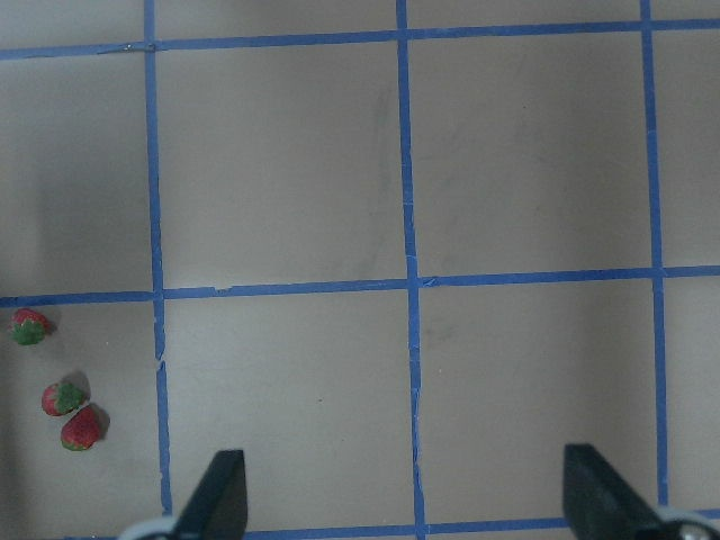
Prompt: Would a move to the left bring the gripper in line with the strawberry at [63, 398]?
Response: yes

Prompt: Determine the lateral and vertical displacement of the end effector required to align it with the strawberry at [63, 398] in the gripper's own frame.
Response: 0.288 m to the left; 0.091 m down

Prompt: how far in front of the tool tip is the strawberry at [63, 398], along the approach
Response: 0.304 m

